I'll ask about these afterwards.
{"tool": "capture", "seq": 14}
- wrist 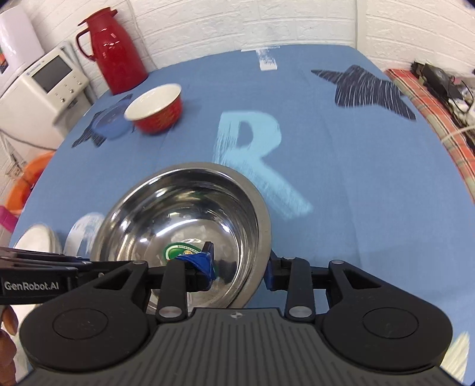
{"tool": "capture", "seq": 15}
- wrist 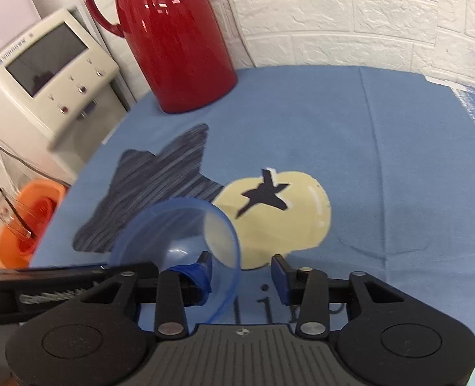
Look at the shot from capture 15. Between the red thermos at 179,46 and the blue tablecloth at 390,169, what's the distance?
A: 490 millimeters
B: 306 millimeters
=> B
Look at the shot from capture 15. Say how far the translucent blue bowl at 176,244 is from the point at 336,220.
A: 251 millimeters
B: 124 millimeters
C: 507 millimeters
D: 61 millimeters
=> B
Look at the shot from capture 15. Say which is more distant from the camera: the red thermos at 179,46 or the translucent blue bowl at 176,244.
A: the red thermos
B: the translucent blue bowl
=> A
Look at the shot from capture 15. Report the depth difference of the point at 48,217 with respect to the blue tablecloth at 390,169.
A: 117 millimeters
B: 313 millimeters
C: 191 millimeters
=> B
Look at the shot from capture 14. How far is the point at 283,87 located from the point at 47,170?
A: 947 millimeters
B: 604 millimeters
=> B
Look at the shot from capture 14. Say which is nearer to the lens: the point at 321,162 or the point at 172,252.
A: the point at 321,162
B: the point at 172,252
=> B
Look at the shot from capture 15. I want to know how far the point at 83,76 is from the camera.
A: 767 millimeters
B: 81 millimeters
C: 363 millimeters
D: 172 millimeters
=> C
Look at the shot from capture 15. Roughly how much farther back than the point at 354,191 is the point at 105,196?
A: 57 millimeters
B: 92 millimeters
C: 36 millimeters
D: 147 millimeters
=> B
